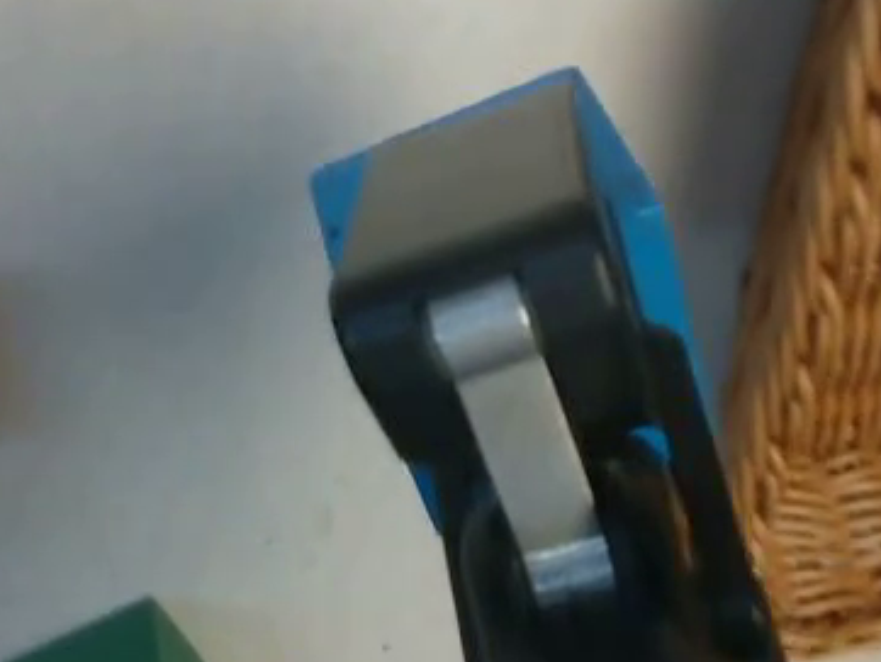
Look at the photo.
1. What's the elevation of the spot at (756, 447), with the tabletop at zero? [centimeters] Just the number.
6.5
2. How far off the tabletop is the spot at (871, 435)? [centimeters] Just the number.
1.5
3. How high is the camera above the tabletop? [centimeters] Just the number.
31.4
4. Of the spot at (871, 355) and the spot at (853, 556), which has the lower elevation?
spot at (871, 355)
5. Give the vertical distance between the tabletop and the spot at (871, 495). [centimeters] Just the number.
2.8
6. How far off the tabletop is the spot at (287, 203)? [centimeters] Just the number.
0.0
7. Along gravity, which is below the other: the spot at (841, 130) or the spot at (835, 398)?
spot at (835, 398)
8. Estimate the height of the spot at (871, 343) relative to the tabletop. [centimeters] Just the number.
1.7
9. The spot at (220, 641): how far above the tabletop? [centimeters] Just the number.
0.0
